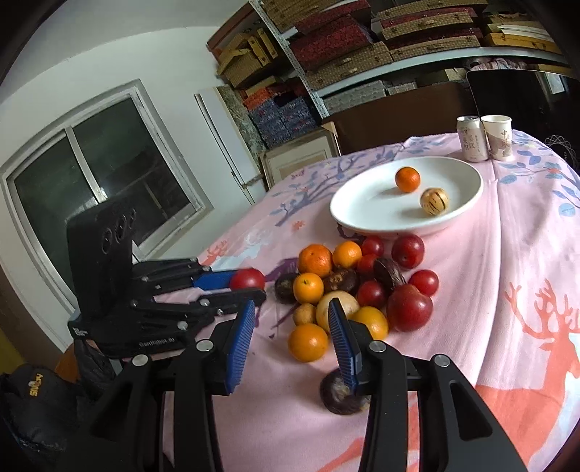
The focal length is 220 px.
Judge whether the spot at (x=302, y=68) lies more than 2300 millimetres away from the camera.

no

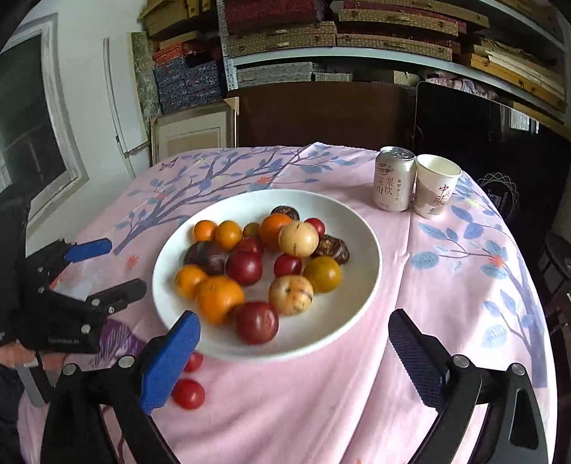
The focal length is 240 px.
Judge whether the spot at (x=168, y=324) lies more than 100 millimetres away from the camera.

yes

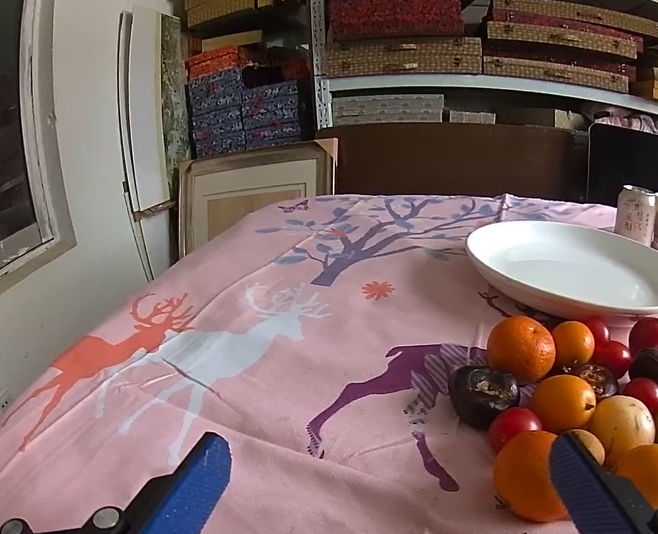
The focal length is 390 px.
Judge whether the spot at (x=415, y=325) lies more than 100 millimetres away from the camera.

yes

